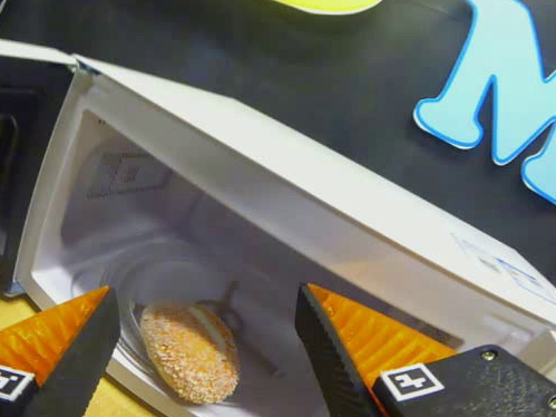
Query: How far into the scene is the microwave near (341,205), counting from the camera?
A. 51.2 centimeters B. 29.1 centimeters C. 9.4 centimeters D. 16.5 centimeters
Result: D
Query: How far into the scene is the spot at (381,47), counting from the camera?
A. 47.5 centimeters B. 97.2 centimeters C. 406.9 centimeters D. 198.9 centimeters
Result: A
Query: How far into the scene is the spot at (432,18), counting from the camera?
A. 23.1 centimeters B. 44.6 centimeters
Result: B
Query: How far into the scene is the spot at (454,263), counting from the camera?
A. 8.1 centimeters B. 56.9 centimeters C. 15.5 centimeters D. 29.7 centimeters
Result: C
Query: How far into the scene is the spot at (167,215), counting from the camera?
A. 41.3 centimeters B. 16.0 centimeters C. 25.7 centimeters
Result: A
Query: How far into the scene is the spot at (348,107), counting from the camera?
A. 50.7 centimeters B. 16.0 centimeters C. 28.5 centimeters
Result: A
